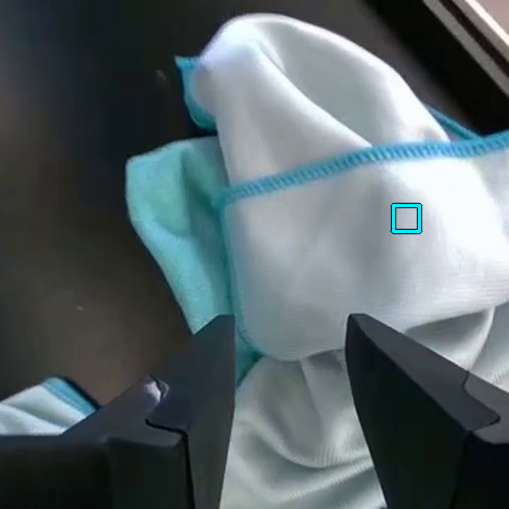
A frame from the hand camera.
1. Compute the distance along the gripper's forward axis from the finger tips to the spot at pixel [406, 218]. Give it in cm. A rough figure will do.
Approx. 5 cm
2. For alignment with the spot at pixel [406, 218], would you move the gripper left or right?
Right
